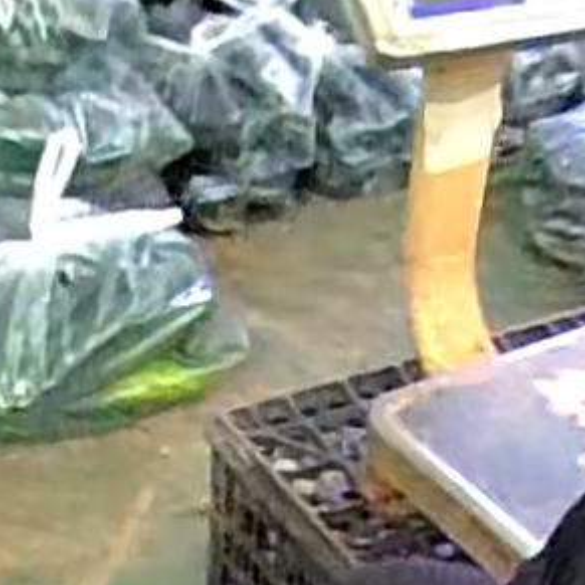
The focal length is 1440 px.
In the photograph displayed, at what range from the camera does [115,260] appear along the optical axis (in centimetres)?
148.5

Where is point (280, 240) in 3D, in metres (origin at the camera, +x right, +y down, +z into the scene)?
(-0.015, -0.066, 1.873)

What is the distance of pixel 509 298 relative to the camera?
6.064 ft

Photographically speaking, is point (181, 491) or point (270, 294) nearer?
point (181, 491)

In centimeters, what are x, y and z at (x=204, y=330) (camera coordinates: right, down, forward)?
(-9.2, 4.0, 150.3)

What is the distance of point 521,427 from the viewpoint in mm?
922

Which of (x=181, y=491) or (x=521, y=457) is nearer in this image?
(x=521, y=457)

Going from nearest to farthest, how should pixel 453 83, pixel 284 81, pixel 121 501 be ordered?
pixel 453 83, pixel 121 501, pixel 284 81

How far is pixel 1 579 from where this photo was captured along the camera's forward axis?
1260mm

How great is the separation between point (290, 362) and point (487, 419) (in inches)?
27.02

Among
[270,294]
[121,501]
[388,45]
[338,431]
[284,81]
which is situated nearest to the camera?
[388,45]

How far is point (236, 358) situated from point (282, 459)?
0.479 metres

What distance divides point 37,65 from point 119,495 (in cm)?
47.0

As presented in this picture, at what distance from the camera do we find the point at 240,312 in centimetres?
160.0

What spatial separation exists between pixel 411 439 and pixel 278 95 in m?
1.019

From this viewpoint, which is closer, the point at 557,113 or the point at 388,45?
the point at 388,45

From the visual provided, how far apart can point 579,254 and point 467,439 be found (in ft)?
3.176

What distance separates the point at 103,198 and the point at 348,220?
469mm

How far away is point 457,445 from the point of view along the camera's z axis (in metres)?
0.898

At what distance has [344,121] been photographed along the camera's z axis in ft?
6.192

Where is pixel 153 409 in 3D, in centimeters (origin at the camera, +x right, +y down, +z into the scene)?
(-14.1, 11.9, 146.9)

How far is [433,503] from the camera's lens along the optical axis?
84.6 centimetres

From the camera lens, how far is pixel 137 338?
54.72 inches
